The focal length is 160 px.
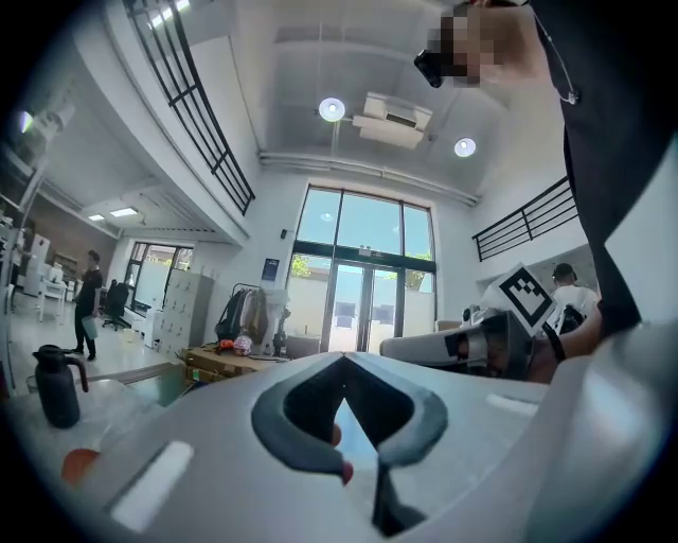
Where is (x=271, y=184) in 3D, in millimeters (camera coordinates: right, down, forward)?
(-1735, -2268, 3547)

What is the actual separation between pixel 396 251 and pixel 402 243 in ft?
0.908

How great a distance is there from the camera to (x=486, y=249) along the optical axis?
3341 mm

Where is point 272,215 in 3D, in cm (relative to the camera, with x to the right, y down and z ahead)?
(-153.4, -131.5, 334.9)

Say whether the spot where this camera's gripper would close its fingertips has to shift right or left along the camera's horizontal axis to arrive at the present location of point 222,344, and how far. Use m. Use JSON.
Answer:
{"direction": "left", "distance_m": 1.632}

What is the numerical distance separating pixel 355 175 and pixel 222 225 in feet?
10.917

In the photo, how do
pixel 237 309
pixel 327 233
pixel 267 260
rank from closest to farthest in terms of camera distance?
pixel 237 309 < pixel 267 260 < pixel 327 233

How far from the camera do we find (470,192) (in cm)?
390.3

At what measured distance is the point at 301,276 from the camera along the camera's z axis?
10.953 ft

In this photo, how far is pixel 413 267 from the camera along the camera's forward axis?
144.34 inches

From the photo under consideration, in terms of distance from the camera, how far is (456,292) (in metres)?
3.368

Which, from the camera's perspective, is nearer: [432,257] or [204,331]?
[204,331]

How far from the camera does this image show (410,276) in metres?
3.645

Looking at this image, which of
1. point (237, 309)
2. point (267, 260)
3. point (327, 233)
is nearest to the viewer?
point (237, 309)

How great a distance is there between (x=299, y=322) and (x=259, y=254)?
64.91 inches

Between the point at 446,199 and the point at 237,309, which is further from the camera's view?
the point at 446,199

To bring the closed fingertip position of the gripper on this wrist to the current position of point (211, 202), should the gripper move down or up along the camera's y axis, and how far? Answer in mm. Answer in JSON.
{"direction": "up", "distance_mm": 1139}

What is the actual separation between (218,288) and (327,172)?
3811 millimetres

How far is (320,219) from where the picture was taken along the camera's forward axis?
3684 mm

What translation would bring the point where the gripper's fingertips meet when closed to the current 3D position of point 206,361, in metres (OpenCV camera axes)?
(-1.556, 0.951, 1.274)

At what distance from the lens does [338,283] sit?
3.435 metres

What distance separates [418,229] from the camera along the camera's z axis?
13.119 feet

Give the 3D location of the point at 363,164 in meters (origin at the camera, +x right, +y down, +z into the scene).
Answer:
(0.557, -2.619, 3.394)

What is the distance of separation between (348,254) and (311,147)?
121.93 inches

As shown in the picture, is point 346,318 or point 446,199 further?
point 446,199

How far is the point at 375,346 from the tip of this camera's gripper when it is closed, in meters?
3.532

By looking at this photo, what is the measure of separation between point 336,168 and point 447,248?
3449 mm
